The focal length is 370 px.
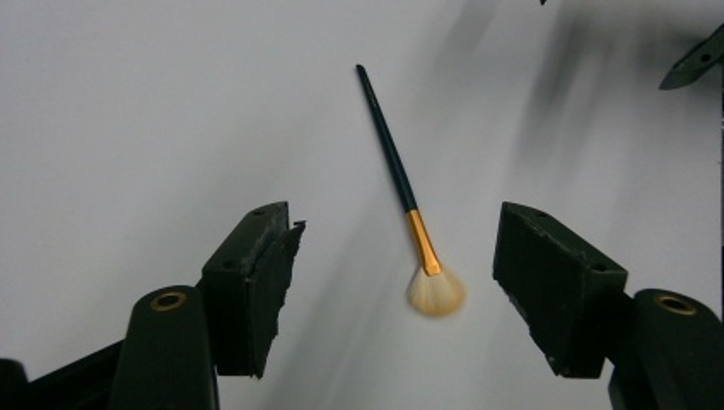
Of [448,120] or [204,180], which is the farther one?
[448,120]

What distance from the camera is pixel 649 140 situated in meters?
0.238

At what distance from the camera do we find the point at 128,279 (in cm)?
17.6

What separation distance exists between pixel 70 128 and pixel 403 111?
0.194 m

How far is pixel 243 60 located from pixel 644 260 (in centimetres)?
26.6

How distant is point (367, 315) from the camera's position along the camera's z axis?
0.178 metres

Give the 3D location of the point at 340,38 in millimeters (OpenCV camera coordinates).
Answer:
(-13, -114, 254)

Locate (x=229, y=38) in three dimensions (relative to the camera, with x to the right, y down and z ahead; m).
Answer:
(-0.087, -0.111, 0.246)

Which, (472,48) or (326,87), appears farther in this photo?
(472,48)

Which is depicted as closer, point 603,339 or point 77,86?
point 603,339

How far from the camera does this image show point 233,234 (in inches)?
3.24

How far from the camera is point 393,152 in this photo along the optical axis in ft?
0.695

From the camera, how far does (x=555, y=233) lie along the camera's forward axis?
3.20 inches

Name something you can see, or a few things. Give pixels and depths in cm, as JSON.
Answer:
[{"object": "brush", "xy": [408, 200], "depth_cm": 19.9}]

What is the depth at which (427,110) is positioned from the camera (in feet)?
0.766

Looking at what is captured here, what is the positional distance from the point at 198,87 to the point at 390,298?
0.170 meters

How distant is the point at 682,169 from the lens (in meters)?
0.230

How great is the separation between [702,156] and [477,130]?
0.148m
